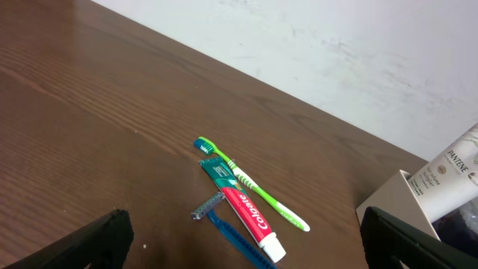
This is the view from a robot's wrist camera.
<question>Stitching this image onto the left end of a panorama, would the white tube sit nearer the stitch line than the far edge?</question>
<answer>yes</answer>
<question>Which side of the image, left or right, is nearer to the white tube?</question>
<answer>right</answer>
